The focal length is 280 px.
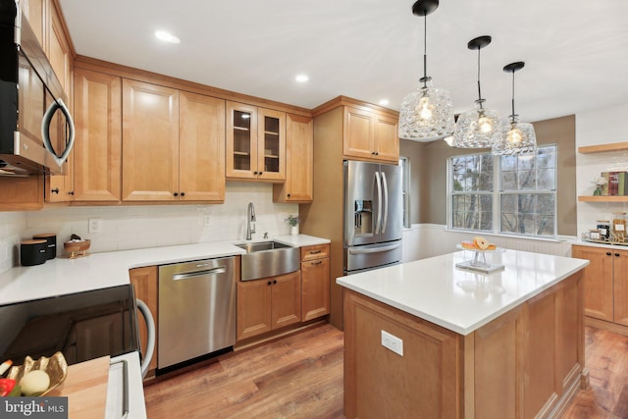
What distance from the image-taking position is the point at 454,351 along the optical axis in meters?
1.10

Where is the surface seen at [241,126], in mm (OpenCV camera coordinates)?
(-755, -873, 2941)

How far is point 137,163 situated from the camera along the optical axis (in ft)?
7.87

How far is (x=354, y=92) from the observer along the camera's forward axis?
2857 millimetres

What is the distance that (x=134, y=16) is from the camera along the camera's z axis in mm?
1696

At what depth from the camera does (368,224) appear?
3.16 metres

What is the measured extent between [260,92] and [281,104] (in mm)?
340

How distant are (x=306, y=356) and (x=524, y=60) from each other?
303cm

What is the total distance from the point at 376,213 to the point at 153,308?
231 cm

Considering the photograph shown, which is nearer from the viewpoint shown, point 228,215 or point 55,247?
point 55,247

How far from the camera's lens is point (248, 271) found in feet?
8.46

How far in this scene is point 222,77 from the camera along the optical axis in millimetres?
2510

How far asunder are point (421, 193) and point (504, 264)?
3.04 m

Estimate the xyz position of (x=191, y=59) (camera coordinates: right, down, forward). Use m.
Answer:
(-0.96, -1.18, 2.20)

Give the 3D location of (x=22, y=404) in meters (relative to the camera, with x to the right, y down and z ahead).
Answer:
(-0.58, 0.39, 0.56)

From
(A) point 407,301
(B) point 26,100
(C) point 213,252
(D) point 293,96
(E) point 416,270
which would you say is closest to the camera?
(B) point 26,100

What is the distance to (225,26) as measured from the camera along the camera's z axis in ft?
5.92

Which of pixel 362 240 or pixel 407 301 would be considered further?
pixel 362 240

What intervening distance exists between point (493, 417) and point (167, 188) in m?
2.71

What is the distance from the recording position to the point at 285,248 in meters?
2.81

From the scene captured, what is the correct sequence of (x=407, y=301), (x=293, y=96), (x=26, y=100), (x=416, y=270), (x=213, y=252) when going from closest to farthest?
1. (x=26, y=100)
2. (x=407, y=301)
3. (x=416, y=270)
4. (x=213, y=252)
5. (x=293, y=96)

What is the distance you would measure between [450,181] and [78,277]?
15.9 ft

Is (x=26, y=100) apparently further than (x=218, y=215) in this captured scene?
No
